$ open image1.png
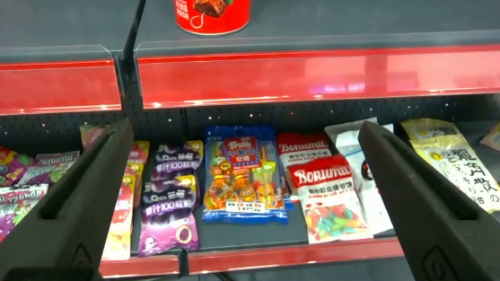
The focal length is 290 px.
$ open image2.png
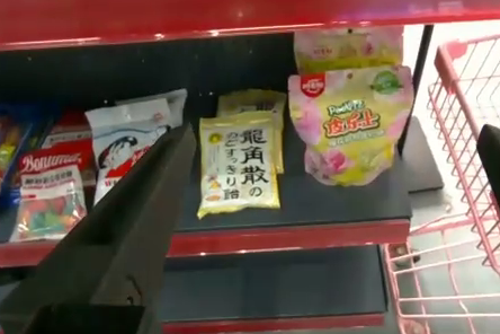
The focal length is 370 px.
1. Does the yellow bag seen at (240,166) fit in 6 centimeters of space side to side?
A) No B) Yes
A
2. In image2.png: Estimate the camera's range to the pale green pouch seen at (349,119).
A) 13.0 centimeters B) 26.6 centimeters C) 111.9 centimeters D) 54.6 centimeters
D
